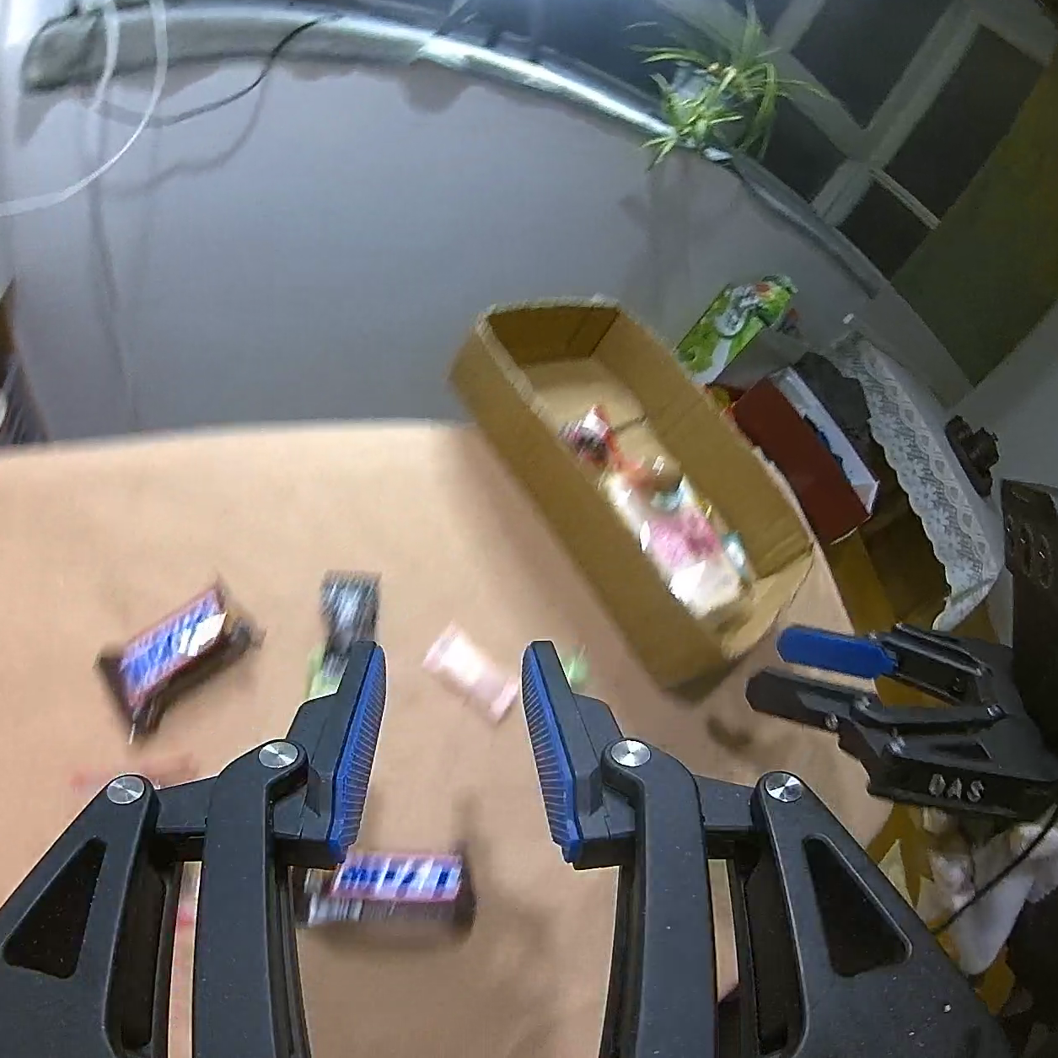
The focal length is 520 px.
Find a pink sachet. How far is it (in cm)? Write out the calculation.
Location: (452, 656)
Opposite edges: (435, 642), (512, 701)
Span in the image = √((512 − 435)² + (701 − 642)²) = 97 px
Actual span ≈ 5.0 cm
Depth = focal length × actual span / span in the image = 520 × 5.0 / 97 = 26.8 cm
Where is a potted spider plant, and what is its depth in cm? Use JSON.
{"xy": [700, 120], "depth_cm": 41.5}
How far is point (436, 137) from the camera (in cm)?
47.0
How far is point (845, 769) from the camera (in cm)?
30.7
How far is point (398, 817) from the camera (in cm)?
20.6
